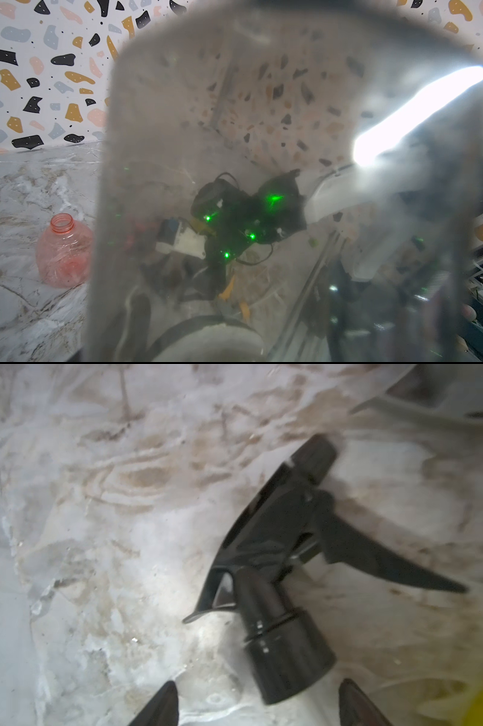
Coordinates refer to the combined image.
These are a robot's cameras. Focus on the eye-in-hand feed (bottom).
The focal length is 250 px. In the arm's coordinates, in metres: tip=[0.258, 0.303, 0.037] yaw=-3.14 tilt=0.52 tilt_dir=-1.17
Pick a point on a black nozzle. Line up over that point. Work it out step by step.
Black nozzle: pixel (293, 547)
Where the gripper would land: (260, 693)
Error right in the image ≈ 0.012 m
Error up in the image ≈ 0.053 m
Image right, in the arm's axes = (cos(yaw), sin(yaw)) = (cos(-3.14), sin(-3.14)) = (-1.000, -0.002)
Image up, in the arm's axes = (-sin(yaw), cos(yaw)) = (0.002, -1.000)
Move = error right * image right + error up * image up = 0.012 * (-1.000, -0.002) + 0.053 * (0.002, -1.000) = (-0.012, -0.053) m
Goal = tip + move = (0.258, 0.303) + (-0.012, -0.053) = (0.246, 0.250) m
Distance to move = sqrt((-0.012)^2 + (-0.053)^2) = 0.054 m
Lined up before the move (within 0.02 m)? 0.054 >= 0.02, so no
